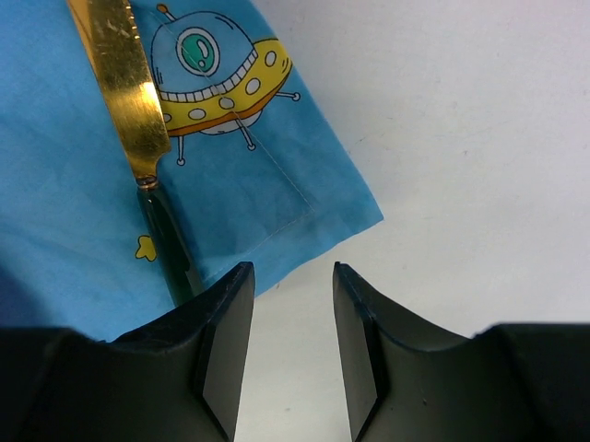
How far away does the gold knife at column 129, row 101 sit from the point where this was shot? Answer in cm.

Looks like 11.2 centimeters.

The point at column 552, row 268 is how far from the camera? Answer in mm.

290 millimeters from the camera.

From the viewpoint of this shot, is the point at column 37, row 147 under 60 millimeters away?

No.

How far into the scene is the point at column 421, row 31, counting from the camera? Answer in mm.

Looks like 137 millimeters.

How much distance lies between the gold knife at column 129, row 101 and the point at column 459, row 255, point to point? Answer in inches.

Somewhere around 8.1 inches.

